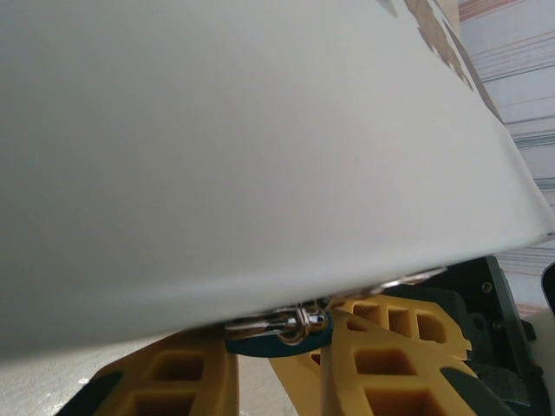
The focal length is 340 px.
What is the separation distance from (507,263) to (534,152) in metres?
0.192

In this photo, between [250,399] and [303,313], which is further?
[250,399]

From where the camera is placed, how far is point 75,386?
0.456 feet

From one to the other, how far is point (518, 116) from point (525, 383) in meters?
0.550

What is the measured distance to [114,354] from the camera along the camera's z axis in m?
0.150

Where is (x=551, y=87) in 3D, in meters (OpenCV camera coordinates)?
(0.410, -0.179, 0.497)

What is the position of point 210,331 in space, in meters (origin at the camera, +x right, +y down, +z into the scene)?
(-0.014, 0.027, 0.074)

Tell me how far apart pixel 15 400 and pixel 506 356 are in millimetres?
181

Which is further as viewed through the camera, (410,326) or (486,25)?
(486,25)

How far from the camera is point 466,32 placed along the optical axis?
0.554m

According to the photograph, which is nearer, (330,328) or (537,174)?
(330,328)

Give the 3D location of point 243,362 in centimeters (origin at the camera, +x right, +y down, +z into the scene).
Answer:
(-1.9, 9.3, 20.3)

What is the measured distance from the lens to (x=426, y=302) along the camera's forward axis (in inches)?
4.40

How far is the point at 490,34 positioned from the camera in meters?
0.533

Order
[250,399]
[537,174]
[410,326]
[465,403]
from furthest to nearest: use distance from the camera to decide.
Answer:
[537,174]
[250,399]
[410,326]
[465,403]

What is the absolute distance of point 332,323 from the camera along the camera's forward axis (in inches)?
2.90

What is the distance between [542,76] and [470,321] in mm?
559

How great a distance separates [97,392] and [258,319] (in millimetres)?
31

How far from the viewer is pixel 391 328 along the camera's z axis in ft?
0.354

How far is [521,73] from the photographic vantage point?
518 millimetres

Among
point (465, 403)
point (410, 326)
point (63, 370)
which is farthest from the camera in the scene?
point (63, 370)

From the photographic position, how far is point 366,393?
0.184 feet
